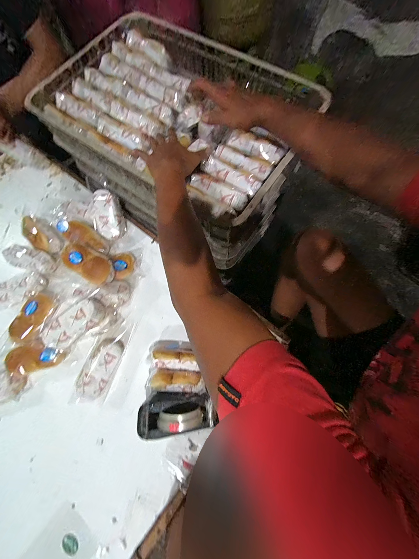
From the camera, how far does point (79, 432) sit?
0.48 m

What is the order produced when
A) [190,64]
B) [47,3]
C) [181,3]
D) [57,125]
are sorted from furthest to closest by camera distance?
[47,3] > [181,3] > [190,64] > [57,125]

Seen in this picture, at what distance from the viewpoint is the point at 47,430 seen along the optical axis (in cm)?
49.2

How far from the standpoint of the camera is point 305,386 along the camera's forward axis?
0.485 ft

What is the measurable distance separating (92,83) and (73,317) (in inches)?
23.59

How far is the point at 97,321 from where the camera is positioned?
47.4 cm

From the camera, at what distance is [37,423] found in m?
0.50

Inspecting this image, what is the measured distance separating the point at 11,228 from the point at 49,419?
0.60 metres

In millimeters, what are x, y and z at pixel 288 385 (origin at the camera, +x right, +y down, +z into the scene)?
(59, 79, 144)

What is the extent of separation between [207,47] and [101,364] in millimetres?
855

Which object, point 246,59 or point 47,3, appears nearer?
point 246,59

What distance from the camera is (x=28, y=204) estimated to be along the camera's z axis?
0.67 metres

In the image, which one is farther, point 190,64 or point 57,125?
point 190,64

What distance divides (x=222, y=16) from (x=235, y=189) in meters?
0.95

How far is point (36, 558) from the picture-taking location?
43.0 centimetres

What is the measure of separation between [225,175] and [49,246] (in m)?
0.54

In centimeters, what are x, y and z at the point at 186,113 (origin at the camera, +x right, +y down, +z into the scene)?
(-5.4, -38.4, 44.7)

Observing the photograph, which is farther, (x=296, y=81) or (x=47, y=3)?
(x=47, y=3)

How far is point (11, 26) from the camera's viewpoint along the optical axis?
0.57 meters

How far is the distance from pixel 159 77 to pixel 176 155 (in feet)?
1.11

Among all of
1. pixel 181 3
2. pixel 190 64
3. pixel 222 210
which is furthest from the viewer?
pixel 181 3

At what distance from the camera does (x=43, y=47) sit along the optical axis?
2.047 ft

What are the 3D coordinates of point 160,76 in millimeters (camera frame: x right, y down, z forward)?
(-125, -520, 493)
